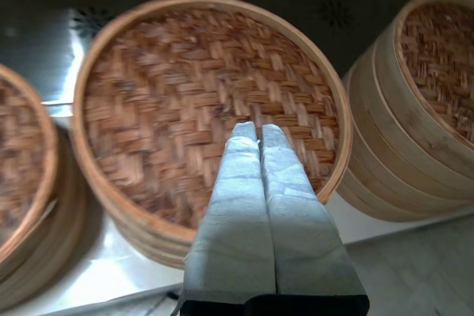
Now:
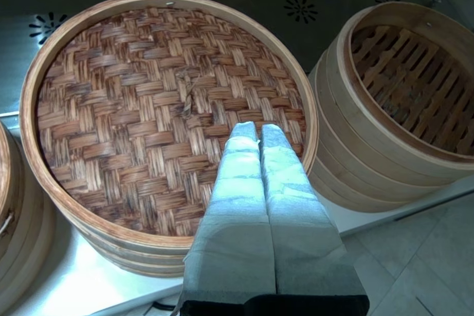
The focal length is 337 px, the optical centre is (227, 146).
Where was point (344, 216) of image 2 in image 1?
[367, 223]
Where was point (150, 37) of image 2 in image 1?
[192, 38]
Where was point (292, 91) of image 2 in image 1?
[327, 98]
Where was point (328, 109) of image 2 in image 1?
[360, 116]
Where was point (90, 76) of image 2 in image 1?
[135, 74]
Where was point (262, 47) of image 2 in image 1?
[300, 52]
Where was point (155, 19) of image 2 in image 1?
[197, 21]
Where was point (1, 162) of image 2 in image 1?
[47, 149]
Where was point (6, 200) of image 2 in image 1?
[51, 186]
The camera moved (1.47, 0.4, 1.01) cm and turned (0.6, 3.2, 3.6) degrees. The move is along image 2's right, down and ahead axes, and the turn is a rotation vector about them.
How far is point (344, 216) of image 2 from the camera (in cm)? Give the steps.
Same point in image 1: (367, 223)
Lens distortion: small
Corrected for the turn = (367, 223) rotated by (-0.6, -3.2, -3.6) degrees = (350, 217)
Shift in x = 350 - 344 = 6 px, too small to triangulate
Estimated depth: about 51.2 cm
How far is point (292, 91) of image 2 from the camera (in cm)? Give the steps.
Same point in image 1: (327, 98)
Lens distortion: small
Corrected for the turn = (327, 98) rotated by (-0.6, -3.2, -3.6) degrees = (304, 97)
Shift in x = 304 - 292 = 12 px
Pixels from centre = 304 - 227 = 77 px
Depth = (focal length * move right - pixels from centre * move ahead) / shift = (337 * 1.47 - 77 * 1.01) / 12 = (495.39 - 77.77) / 12 = 417.62 / 12 = 34.8 cm
